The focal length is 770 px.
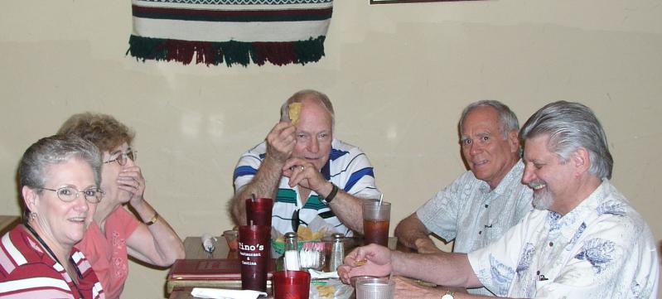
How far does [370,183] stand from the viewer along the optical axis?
10.5 ft

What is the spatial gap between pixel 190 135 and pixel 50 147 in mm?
1938

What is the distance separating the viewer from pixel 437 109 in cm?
380

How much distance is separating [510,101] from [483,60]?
245 millimetres

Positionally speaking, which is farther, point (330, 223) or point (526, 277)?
point (330, 223)

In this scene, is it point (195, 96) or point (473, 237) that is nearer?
point (473, 237)

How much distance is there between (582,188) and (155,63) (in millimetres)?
2328

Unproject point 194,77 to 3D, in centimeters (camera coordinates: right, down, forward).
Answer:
(-67, -35, 376)

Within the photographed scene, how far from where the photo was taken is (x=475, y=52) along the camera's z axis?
148 inches

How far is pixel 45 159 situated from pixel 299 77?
204cm

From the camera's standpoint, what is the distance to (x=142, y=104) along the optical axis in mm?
3766

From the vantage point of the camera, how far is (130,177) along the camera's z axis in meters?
2.52

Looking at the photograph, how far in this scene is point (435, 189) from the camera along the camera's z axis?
3.87m

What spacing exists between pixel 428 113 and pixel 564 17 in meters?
0.80

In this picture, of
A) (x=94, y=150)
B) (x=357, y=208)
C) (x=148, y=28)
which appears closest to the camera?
(x=94, y=150)

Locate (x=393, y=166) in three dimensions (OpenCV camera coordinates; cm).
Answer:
(31, 8, 385)

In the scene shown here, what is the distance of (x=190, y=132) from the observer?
3791mm

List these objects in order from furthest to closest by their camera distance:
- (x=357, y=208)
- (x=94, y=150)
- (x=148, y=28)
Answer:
(x=148, y=28)
(x=357, y=208)
(x=94, y=150)

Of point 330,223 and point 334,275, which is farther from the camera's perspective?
point 330,223

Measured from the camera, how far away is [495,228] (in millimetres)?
2902

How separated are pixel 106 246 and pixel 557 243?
140cm

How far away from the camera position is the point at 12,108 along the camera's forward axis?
3.75 meters

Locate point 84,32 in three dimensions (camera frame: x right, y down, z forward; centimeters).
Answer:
(-119, -56, 373)
